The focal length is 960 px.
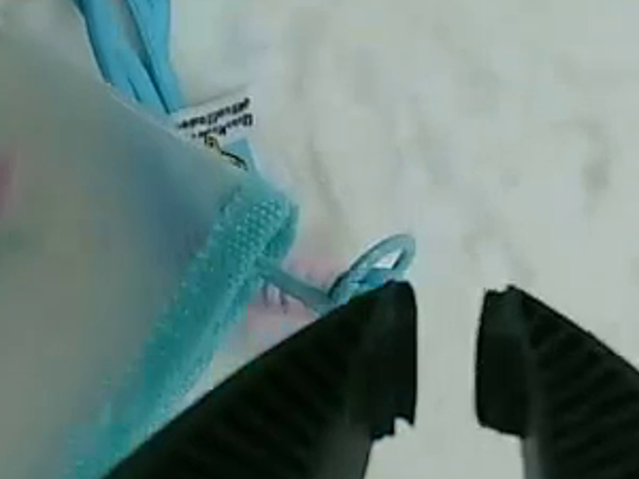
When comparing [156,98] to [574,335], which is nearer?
[574,335]

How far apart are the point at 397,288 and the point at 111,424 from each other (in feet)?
0.336

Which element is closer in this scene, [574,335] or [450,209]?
[574,335]

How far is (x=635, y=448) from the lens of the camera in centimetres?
9.8

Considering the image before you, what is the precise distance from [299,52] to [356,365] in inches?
5.46

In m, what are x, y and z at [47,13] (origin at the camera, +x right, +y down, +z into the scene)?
(-0.066, -0.056, 0.249)

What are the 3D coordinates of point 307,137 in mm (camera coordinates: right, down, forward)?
(-3, -25, 239)

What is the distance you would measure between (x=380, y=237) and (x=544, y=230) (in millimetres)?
40

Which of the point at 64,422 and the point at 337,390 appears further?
the point at 64,422

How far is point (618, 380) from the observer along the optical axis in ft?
0.365

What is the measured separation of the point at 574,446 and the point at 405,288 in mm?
44

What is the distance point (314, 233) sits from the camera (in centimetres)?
23.5

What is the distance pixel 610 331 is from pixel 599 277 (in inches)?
0.51

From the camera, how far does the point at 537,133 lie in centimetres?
23.5

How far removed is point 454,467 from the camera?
22.3 cm

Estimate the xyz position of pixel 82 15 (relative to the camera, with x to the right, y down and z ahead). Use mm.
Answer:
(-58, -56, 248)

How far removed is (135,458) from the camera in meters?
0.104

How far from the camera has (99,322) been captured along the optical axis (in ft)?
0.729

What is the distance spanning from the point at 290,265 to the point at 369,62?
55 mm

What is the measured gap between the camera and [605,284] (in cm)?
22.6

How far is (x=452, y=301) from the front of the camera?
229 mm
